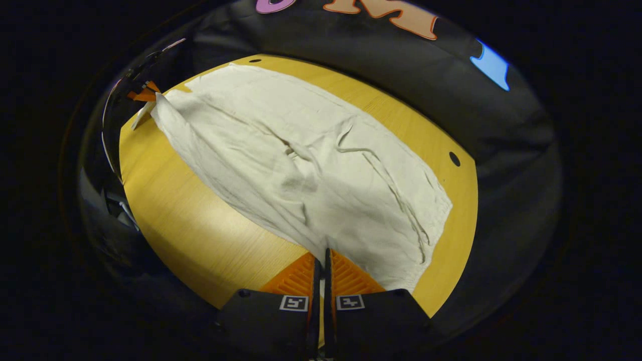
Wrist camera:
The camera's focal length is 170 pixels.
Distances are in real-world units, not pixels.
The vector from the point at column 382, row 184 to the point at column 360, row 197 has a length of 0.044m.
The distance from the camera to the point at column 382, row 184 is 0.219m.
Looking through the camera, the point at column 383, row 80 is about 0.336m away.
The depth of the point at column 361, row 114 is 0.286m.
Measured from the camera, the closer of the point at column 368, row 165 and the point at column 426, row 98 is the point at column 368, row 165.
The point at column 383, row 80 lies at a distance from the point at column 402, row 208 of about 0.394m.
